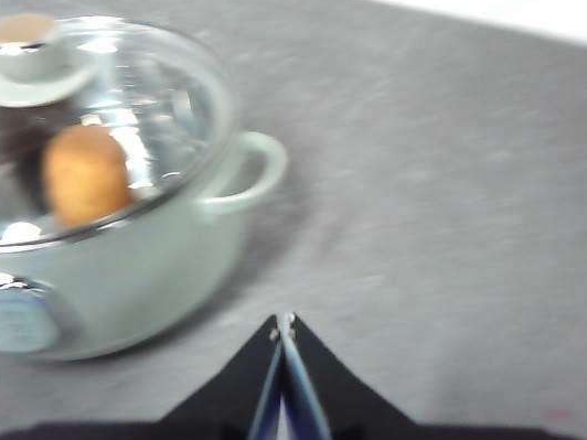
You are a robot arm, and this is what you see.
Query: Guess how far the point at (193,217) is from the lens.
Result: 11.7 in
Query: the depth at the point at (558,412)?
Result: 13.1 in
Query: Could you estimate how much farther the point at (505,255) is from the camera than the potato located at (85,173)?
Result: 3.6 in
